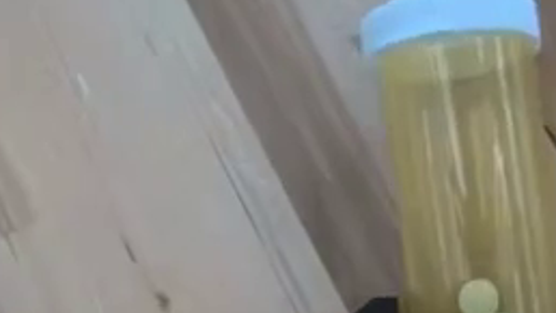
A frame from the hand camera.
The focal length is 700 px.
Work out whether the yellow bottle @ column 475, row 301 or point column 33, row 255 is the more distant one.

Point column 33, row 255 sits farther back.

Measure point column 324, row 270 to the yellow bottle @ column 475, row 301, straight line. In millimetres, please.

31 mm

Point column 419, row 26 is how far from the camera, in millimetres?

Close to 98 mm.

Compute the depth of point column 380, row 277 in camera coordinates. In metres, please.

Its depth is about 0.113 m.

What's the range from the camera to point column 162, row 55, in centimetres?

Depth: 13.5 cm.

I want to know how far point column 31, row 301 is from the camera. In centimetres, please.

Looks like 14.0 cm.

